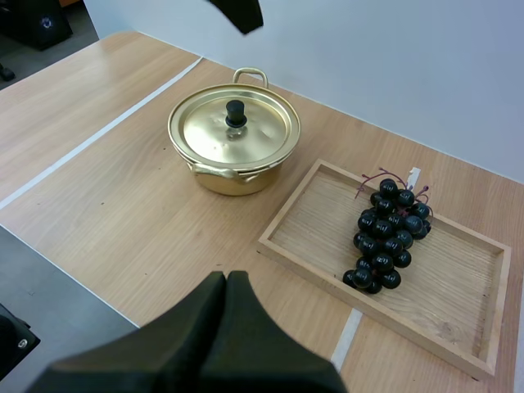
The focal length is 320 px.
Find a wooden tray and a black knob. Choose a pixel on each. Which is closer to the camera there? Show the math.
Wooden tray: pixel (446, 306), depth: about 34.5 cm
Black knob: pixel (235, 119), depth: about 39.4 cm
Compare the depths: 34.5 < 39.4
Closer: wooden tray
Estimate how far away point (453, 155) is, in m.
0.50
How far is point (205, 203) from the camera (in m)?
0.42
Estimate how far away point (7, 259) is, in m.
1.10
